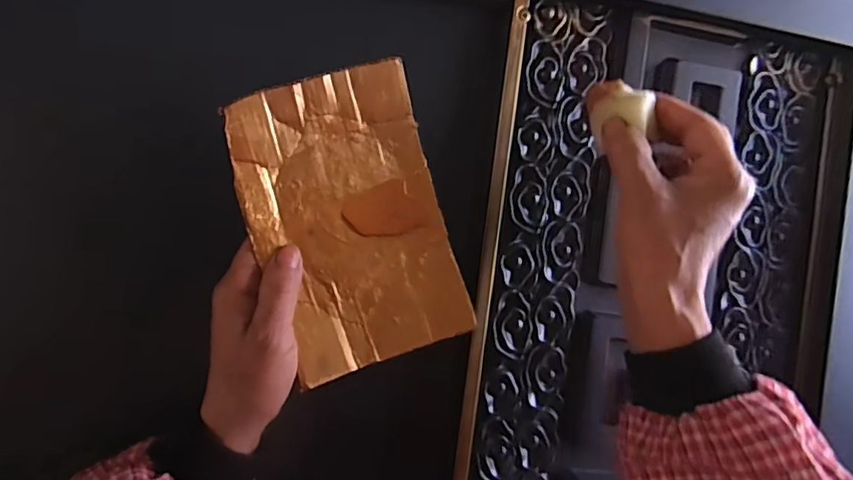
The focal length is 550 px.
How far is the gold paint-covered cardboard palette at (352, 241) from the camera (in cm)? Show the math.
Edges: (302, 80), (383, 362)
Real size: about 17.2 cm
Size in pixels = sqrt((383 - 302)^2 + (362 - 80)^2) = 293 px
Depth = focal length * real size / size in pixels = 550 * 17.2 / 293 = 32.3 cm
